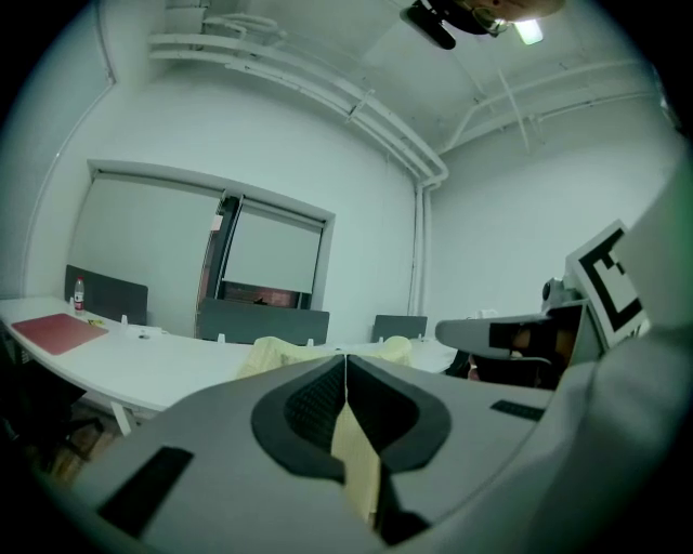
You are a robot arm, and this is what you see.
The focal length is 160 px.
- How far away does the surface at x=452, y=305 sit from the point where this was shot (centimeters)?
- 158.1 centimeters
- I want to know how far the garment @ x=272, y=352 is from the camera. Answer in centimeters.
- 21.9 centimeters
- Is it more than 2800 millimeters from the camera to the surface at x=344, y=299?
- no
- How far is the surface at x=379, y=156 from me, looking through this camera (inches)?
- 63.1 inches
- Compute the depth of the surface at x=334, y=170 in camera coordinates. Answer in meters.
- 1.276 meters
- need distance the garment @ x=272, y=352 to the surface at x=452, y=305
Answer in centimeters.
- 187.4 centimeters
